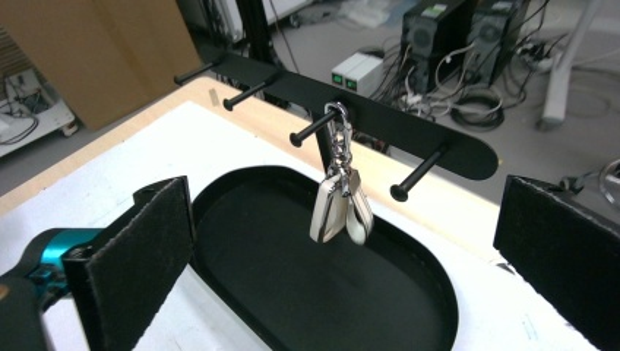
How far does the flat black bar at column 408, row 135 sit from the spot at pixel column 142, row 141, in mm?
475mm

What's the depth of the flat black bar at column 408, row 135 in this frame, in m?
0.168m

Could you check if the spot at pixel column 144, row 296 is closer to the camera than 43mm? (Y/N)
N

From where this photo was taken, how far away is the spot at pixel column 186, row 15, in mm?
2179mm

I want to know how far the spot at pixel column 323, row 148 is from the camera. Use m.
0.262m

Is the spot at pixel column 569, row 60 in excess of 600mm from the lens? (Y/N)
Y

